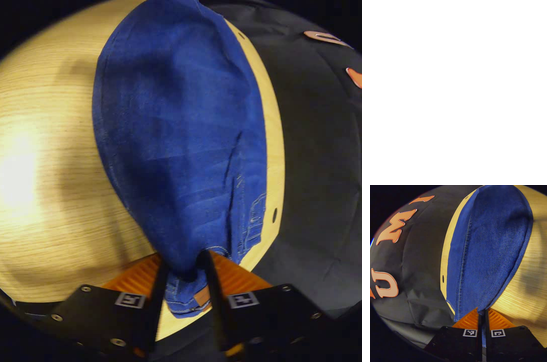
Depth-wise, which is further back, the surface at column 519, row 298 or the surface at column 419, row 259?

The farther one is the surface at column 419, row 259.

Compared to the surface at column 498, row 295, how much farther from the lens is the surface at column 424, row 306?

The gap is 0.412 meters.

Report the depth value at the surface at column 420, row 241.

Roughly 0.444 meters from the viewpoint.

